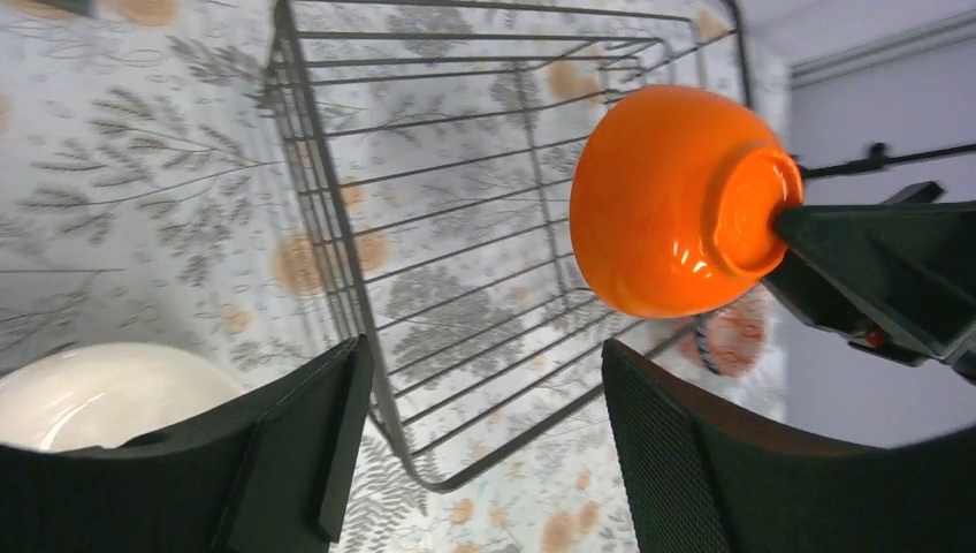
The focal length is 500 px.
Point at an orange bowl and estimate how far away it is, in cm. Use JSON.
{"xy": [686, 179], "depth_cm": 19.8}
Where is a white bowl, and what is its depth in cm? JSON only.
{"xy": [99, 394], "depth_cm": 23.3}
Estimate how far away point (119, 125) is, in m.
0.248
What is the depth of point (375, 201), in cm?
33.6
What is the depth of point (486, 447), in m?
0.393
